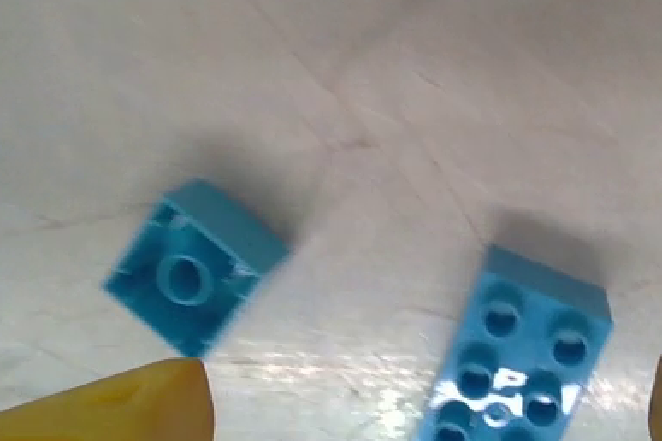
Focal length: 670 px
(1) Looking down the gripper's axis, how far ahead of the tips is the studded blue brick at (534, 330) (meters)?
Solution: Roughly 0.05 m.
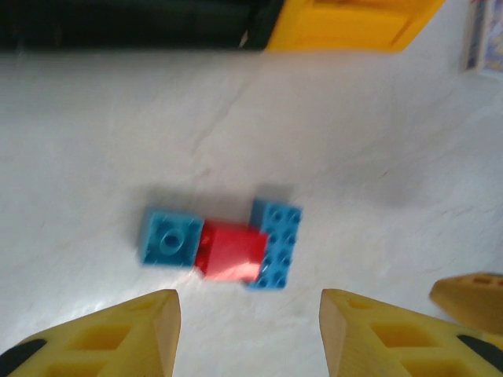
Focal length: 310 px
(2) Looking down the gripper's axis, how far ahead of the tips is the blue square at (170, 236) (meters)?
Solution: Roughly 0.09 m.
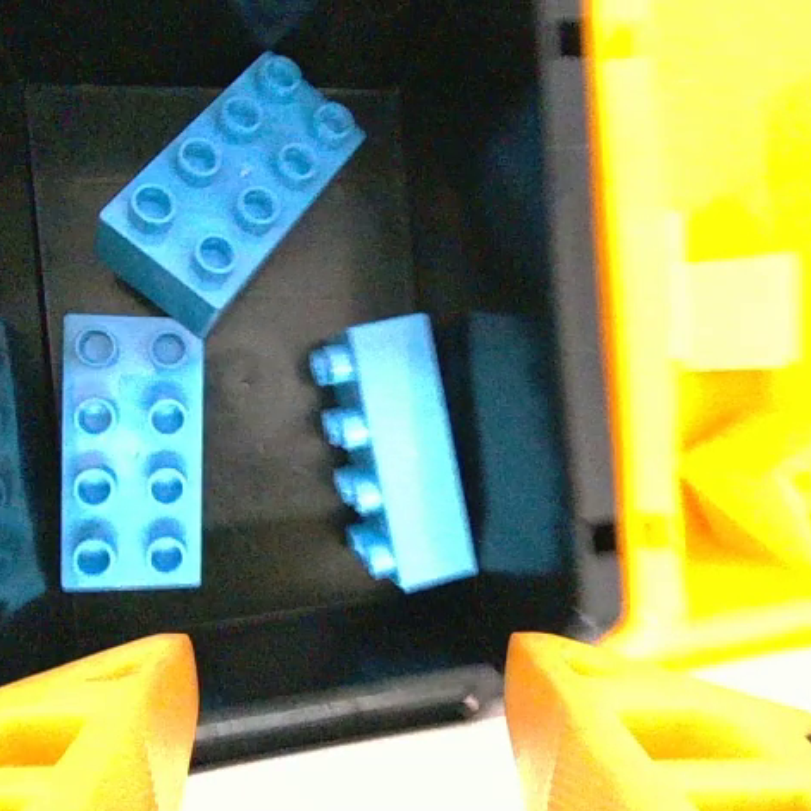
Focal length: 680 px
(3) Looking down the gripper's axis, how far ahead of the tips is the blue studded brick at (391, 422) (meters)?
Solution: Roughly 0.07 m.
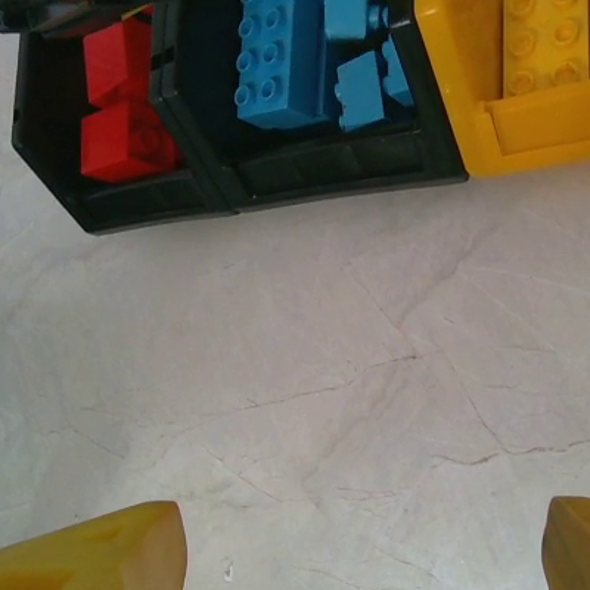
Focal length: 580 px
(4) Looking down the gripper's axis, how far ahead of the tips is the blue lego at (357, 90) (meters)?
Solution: Roughly 0.20 m.
